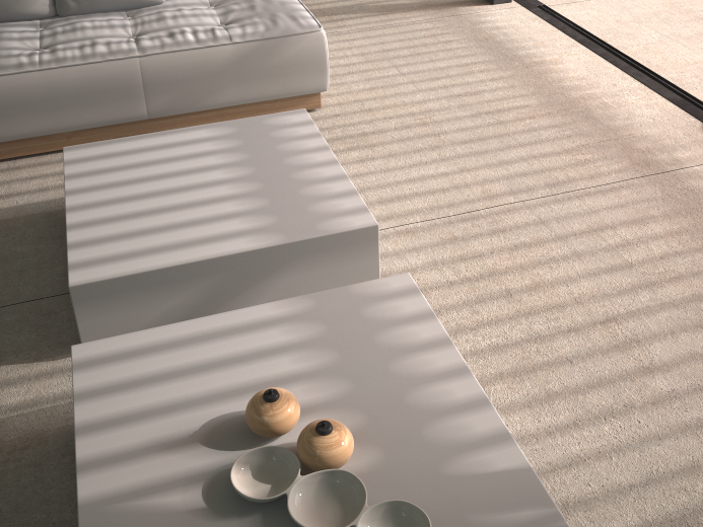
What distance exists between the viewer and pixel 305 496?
1873mm

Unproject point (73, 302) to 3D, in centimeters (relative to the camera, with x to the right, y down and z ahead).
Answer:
(-77, 10, 255)

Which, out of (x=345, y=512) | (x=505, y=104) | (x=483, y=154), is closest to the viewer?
(x=345, y=512)

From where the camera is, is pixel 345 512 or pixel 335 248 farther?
pixel 335 248

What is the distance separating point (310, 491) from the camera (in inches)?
74.1

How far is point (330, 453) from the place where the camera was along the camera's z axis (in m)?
1.88

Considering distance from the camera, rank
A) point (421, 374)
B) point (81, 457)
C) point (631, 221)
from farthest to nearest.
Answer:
point (631, 221), point (421, 374), point (81, 457)

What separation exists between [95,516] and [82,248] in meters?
1.01

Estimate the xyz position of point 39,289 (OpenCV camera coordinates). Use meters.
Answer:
(-1.00, 0.08, 2.94)

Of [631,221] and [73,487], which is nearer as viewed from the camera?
[73,487]

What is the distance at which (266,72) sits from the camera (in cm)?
376

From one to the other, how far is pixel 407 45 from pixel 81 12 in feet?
5.39

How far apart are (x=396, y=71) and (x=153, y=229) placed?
197 centimetres

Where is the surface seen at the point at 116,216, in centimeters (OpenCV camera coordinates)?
(-73, -15, 281)

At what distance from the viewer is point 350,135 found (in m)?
3.77

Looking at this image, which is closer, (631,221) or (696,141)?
(631,221)

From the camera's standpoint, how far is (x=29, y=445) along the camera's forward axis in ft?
7.83

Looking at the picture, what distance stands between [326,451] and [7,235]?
1.84 m

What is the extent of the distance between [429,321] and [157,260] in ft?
2.68

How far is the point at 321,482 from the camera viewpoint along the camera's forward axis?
6.20 feet

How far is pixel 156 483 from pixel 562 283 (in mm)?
1458

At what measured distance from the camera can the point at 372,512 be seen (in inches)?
71.4

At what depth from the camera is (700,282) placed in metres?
2.82
